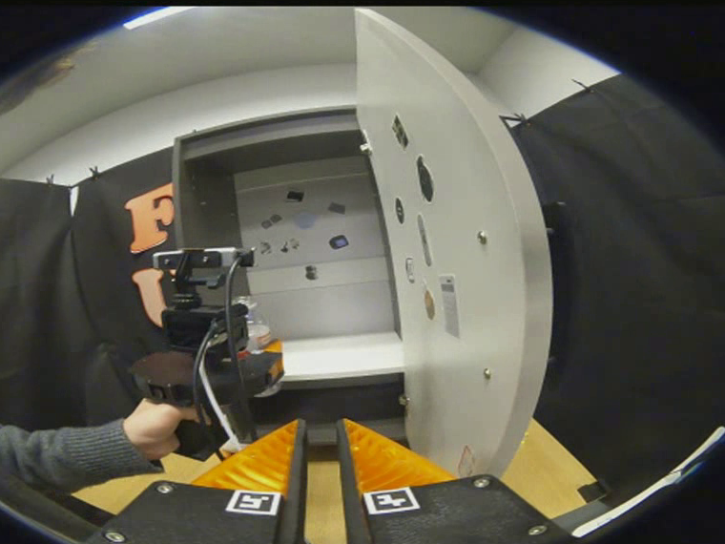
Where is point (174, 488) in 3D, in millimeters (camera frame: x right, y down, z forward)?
(-57, 77, 58)

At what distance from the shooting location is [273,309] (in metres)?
0.971

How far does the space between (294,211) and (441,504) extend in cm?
98.1

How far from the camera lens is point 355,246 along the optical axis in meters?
1.009

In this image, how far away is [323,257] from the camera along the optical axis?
3.240 feet

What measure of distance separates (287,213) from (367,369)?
2.007 ft

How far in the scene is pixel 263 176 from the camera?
0.932 m

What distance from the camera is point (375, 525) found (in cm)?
5.3

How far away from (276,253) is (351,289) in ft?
0.931

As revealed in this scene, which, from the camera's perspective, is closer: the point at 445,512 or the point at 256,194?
the point at 445,512

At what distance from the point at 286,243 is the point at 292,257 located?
0.175ft

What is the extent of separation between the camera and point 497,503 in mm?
57

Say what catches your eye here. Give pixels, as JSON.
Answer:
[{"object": "grey sleeve", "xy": [48, 452]}, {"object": "wooden table", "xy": [553, 470]}]

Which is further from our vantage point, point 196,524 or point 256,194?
point 256,194

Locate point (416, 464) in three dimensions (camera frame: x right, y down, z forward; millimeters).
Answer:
(24, 81, 93)

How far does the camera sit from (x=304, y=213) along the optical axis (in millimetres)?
968

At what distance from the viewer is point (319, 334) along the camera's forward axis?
994mm
